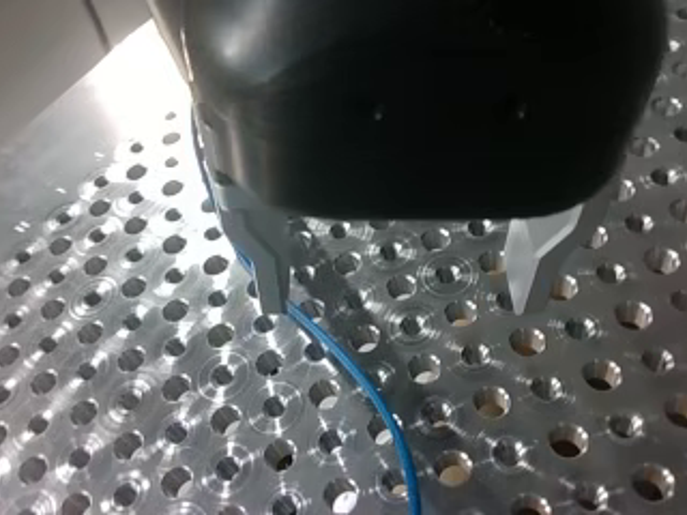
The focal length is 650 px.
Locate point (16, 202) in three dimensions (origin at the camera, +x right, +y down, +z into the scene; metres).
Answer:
(-0.128, -0.021, 0.259)

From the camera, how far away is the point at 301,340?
0.19m

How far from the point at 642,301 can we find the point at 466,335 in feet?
0.16

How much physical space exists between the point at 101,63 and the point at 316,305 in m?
0.18

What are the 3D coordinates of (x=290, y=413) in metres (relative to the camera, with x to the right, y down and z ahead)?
(-0.014, 0.043, 0.178)

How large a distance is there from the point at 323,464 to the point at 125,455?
0.189ft

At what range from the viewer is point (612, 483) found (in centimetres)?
14.9

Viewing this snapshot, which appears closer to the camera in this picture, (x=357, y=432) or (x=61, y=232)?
(x=357, y=432)

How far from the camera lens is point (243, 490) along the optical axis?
168 millimetres

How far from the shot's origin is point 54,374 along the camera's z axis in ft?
0.67

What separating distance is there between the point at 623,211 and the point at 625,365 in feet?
0.17

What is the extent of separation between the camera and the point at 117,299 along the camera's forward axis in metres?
0.22

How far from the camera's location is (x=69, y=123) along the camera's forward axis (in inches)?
11.15

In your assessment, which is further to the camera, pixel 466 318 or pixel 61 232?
pixel 61 232

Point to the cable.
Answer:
(368, 391)

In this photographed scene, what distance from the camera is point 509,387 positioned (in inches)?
6.62

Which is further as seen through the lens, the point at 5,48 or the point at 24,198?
the point at 5,48

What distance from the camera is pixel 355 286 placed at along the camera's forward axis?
0.651 ft
